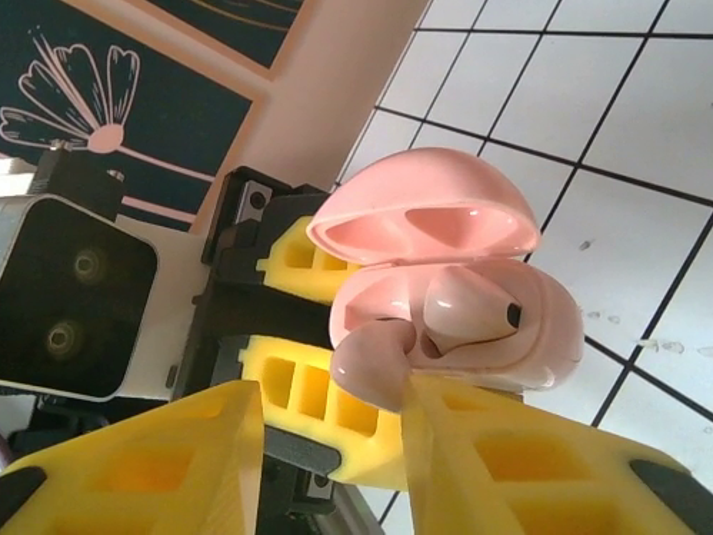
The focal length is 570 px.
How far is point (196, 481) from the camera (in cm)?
6.1
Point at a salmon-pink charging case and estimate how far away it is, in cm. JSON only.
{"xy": [443, 299], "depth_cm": 9.5}
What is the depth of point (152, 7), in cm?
61.9
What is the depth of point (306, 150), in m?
0.73
